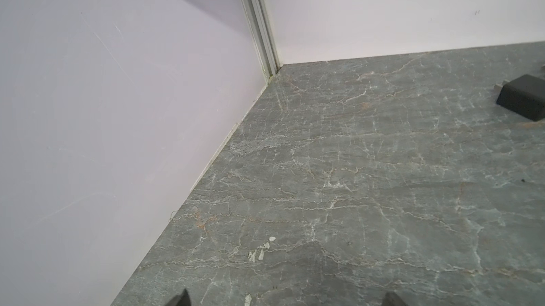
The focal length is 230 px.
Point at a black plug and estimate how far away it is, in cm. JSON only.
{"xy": [531, 97], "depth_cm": 26.4}
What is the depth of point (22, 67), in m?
0.224
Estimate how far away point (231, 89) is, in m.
0.484
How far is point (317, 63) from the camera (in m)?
0.514
